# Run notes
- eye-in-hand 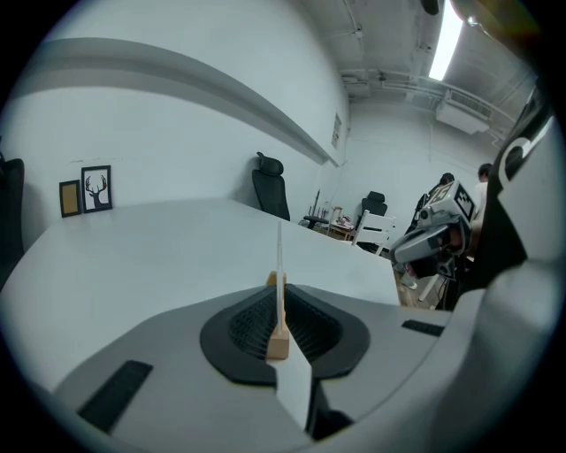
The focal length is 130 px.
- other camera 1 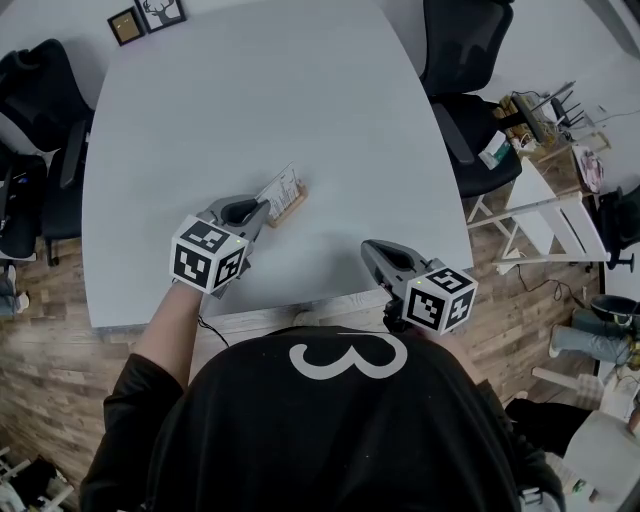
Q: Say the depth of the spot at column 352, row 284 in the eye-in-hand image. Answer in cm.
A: approximately 27 centimeters
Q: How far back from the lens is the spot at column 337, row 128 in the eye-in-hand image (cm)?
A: approximately 181 centimeters
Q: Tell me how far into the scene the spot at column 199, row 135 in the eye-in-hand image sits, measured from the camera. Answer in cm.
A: approximately 60 centimeters
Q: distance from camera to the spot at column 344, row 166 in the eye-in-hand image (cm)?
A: approximately 240 centimeters
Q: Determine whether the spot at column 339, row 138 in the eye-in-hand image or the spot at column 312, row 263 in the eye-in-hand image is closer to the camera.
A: the spot at column 312, row 263 in the eye-in-hand image
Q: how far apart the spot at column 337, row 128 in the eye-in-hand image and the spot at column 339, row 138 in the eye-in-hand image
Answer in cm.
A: approximately 19 centimeters
